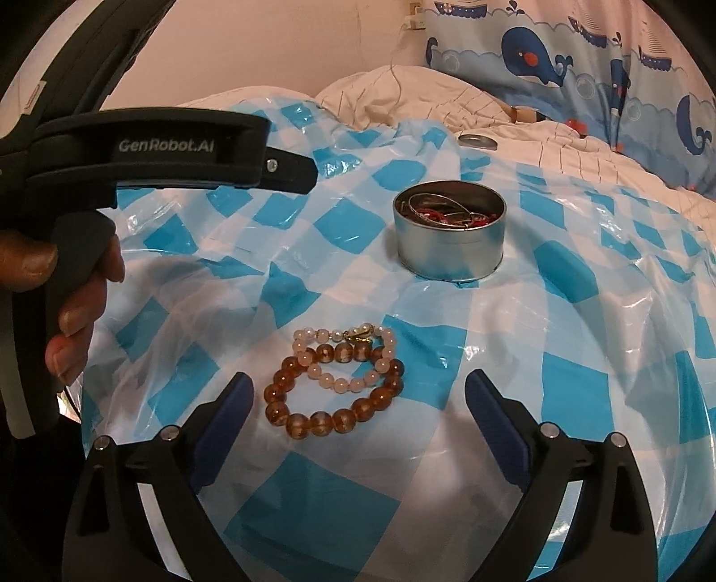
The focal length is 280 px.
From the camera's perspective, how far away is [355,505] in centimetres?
9.1

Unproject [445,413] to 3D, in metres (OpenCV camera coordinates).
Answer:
(0.043, 0.057, 0.126)

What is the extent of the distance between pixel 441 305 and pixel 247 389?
0.13 meters

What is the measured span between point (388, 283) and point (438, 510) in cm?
16.4

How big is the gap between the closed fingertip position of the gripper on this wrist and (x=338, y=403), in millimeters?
23

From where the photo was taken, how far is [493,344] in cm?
15.0

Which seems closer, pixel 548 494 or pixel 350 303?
pixel 548 494

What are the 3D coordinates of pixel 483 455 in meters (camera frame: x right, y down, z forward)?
(0.056, 0.071, 0.101)

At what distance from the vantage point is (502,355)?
0.470 feet

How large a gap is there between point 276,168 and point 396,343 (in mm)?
117

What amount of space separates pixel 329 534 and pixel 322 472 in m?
0.03

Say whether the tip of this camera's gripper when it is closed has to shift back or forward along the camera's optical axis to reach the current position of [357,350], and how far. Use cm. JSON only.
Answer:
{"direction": "forward", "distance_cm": 3.5}

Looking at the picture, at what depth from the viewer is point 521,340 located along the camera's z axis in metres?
0.15

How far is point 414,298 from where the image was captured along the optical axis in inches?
7.68

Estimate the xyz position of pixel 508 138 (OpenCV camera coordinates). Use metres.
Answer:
(0.421, -0.459, 0.594)

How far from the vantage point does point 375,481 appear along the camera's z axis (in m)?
0.10

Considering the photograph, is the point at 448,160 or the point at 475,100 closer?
the point at 448,160

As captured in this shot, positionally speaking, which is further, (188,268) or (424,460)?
(188,268)

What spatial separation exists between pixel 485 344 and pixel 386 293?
0.09 meters

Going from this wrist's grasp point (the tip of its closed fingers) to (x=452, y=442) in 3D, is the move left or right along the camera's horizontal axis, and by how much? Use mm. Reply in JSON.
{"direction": "right", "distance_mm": 42}

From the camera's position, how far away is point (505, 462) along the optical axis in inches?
2.73

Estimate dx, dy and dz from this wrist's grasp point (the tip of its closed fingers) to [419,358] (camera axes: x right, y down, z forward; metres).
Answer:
(0.034, -0.002, 0.030)

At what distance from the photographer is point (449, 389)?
13.7 centimetres

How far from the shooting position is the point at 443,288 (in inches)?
7.73

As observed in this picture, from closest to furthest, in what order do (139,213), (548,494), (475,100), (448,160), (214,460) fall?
1. (548,494)
2. (214,460)
3. (139,213)
4. (448,160)
5. (475,100)

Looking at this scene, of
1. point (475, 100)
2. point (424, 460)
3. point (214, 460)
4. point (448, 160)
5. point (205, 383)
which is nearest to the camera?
point (214, 460)

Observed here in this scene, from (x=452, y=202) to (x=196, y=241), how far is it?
29.3cm
